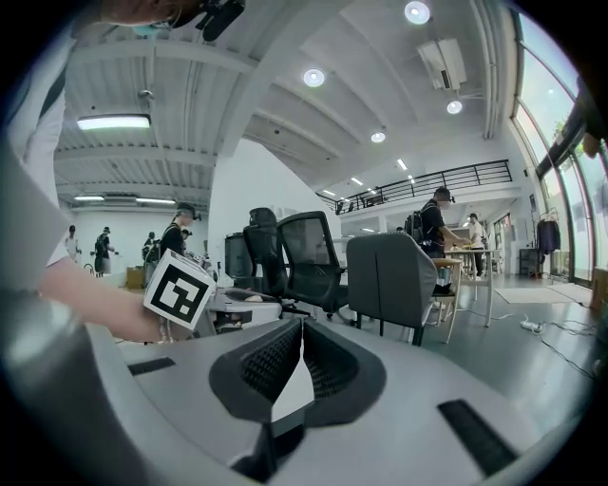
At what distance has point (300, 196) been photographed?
384.3 cm

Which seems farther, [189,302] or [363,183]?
[363,183]

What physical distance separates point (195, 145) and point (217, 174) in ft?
2.54

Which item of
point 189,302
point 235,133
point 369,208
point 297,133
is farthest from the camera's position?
point 369,208

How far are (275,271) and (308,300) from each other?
1.617 feet

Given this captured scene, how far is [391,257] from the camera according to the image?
53.0 centimetres

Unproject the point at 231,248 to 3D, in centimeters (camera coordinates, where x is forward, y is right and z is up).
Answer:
(189.6, -102.8, -2.4)

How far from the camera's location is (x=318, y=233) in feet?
2.75

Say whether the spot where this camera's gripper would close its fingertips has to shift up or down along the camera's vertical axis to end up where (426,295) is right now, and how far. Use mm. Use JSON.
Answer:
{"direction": "down", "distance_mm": 145}

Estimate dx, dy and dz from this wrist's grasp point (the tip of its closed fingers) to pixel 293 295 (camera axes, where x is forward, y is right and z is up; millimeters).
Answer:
(935, -78, -316)

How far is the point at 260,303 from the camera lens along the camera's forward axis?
214 mm

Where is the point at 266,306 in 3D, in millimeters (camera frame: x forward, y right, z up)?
(209, -59, -92)

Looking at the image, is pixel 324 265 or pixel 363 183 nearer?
pixel 324 265

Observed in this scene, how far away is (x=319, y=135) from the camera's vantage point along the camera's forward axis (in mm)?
5273

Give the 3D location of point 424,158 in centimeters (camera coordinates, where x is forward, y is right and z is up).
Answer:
(400.4, 455.9, 337.7)

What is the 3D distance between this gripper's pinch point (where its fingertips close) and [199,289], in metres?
0.12

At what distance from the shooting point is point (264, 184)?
300.9cm

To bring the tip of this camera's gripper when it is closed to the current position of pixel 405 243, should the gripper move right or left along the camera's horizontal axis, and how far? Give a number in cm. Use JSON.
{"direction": "right", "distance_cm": 39.2}

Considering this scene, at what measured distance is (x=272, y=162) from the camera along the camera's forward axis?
10.637ft

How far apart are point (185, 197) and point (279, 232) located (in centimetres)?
425.4

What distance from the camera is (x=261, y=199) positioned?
2.87 m

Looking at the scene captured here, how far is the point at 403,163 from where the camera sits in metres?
4.77

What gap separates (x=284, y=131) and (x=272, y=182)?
3389 mm

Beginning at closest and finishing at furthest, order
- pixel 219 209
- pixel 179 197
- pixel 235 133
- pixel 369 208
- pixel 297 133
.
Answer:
pixel 235 133 → pixel 219 209 → pixel 179 197 → pixel 297 133 → pixel 369 208

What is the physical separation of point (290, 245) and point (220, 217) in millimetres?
1555

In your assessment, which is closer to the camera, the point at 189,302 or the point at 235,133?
the point at 189,302

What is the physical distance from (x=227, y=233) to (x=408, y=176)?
665.9 cm
